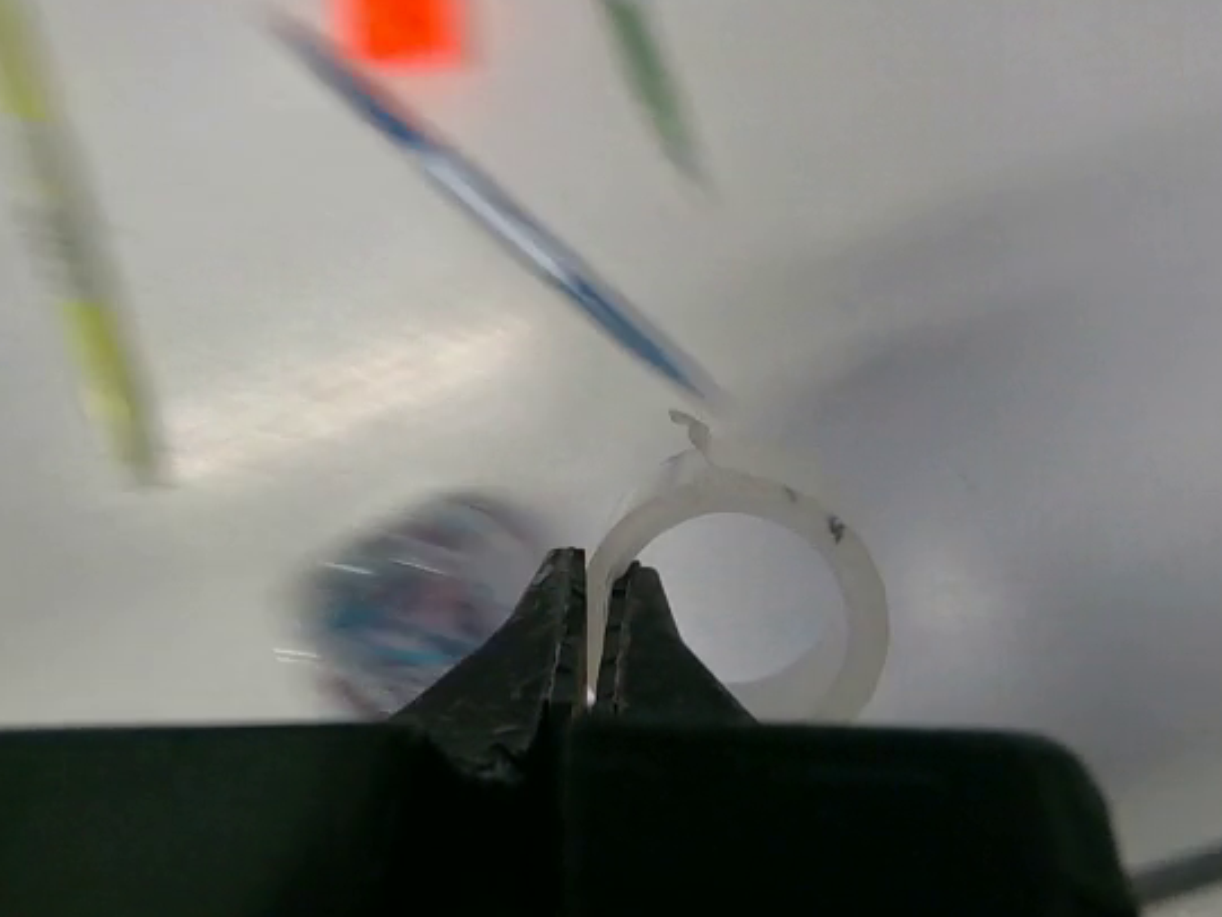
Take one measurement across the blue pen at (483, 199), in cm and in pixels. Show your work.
Actual span ≈ 15.3 cm
Edges: (280, 20), (710, 400)
Apparent span = √((710 - 280)² + (400 - 20)²) = 574 px
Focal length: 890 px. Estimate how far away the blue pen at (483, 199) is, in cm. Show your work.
Depth = focal length · actual span / apparent span = 890 · 15.3 / 574 = 23.7 cm
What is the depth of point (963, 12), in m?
0.235
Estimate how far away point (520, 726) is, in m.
0.079
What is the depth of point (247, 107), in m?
0.236
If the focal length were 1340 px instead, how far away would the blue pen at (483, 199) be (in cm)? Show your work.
Depth = focal length · actual span / apparent span = 1340 · 15.3 / 574 = 35.7 cm
